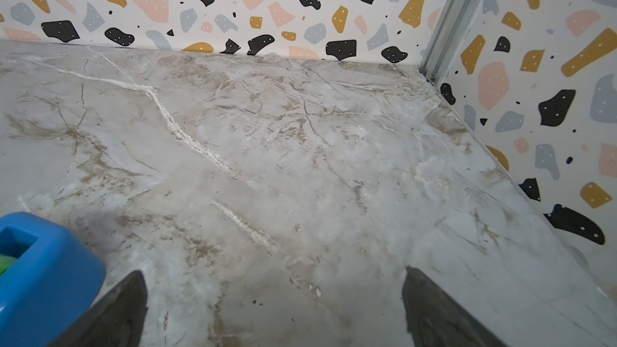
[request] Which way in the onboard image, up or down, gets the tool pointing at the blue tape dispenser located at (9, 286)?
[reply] down
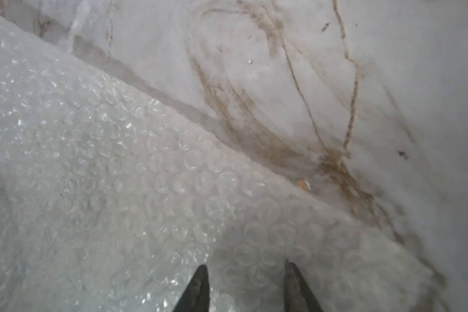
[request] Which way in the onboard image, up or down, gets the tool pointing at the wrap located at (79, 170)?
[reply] up
